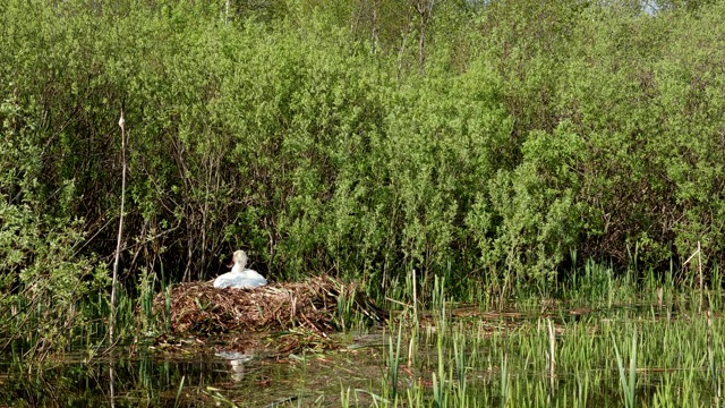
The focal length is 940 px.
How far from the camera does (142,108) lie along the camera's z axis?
1484 cm

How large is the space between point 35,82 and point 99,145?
1336 mm

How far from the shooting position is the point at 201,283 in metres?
12.0

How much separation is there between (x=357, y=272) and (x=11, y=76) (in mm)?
5548

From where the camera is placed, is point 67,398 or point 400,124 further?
point 400,124

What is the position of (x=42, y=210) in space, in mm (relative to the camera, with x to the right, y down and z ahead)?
(-4269, 83, 12562)

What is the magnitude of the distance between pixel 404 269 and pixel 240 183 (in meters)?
2.95

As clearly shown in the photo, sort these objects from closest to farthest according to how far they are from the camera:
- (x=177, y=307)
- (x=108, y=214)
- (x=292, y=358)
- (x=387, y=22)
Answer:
(x=292, y=358), (x=177, y=307), (x=108, y=214), (x=387, y=22)

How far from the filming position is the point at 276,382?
801 centimetres

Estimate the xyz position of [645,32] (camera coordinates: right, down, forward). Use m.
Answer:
(8.11, -4.92, 27.02)

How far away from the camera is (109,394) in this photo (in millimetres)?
7746

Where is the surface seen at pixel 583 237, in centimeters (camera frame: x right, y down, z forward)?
(410, 62, 1745)

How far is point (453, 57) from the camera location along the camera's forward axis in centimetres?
2291

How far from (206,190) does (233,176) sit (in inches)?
37.1

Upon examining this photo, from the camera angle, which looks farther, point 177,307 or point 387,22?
point 387,22

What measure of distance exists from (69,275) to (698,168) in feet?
36.7

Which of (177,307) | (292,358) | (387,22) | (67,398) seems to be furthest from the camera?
(387,22)

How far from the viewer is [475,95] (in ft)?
57.1

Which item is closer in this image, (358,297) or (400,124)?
(358,297)

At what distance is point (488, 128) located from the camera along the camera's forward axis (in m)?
15.5

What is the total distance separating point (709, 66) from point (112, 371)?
1337 centimetres

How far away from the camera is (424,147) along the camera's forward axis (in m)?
14.4

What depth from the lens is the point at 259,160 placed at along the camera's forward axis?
14016mm
